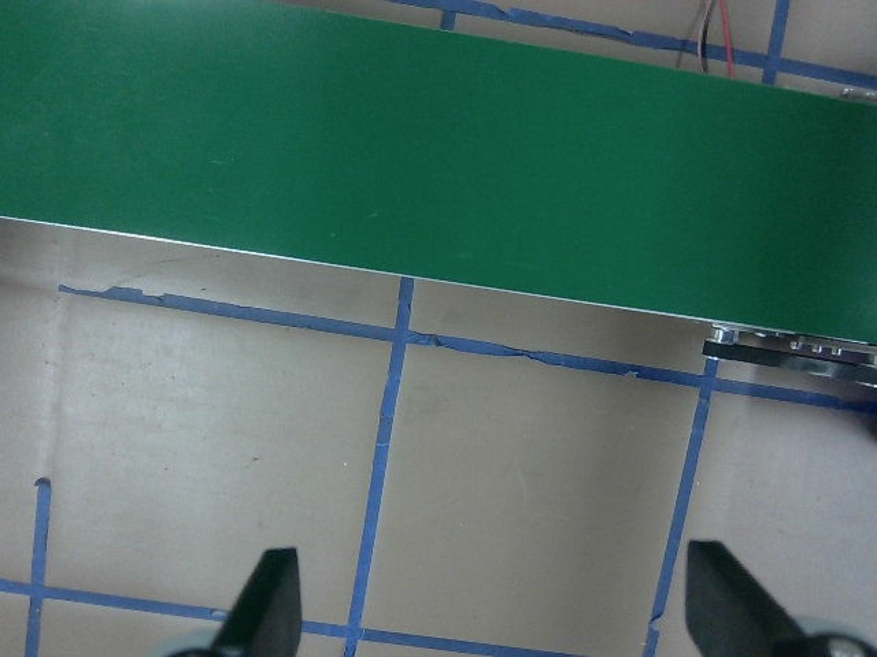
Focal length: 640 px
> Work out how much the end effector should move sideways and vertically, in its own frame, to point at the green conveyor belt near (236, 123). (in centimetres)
It's 13.7 cm to the left and 15.6 cm up in the gripper's frame.
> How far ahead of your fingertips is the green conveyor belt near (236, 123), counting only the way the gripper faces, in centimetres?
Looks like 24.5 cm.
